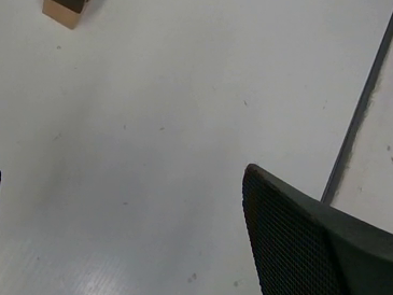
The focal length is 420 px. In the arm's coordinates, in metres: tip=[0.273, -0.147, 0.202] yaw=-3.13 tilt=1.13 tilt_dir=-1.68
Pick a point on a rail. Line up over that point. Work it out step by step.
Rail: pixel (375, 71)
Spot straight below the gripper: (67, 198)
Offset right in the picture: about 0.323 m
Offset up in the picture: about 0.143 m
Picture right, in the arm's axes = (cos(yaw), sin(yaw)) = (cos(-3.13), sin(-3.13)) = (-1.000, -0.012)
Picture up, in the arm's axes = (-sin(yaw), cos(yaw)) = (0.012, -1.000)
Move = offset right * picture right + offset up * picture up = 0.323 * (-1.000, -0.012) + 0.143 * (0.012, -1.000) = (-0.321, -0.147) m
Target = tip + move = (0.273, -0.147) + (-0.321, -0.147) = (-0.048, -0.294) m
Distance to move = sqrt((-0.321)^2 + (-0.147)^2) = 0.353 m
Lined up before the move (within 0.02 m)? 0.353 >= 0.02, so no
